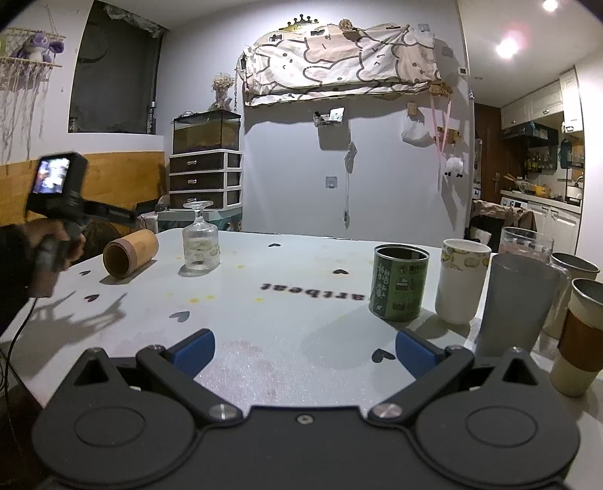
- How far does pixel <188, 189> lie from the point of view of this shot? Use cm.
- It's 121.3 centimeters away.
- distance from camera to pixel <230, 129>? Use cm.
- 120.3 centimeters or so.
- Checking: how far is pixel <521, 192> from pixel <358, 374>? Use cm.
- About 294.9 centimeters.
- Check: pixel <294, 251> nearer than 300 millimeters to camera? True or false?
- False
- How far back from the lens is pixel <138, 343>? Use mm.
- It's 263 millimeters away.
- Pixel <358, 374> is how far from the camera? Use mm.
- Close to 240 millimeters.
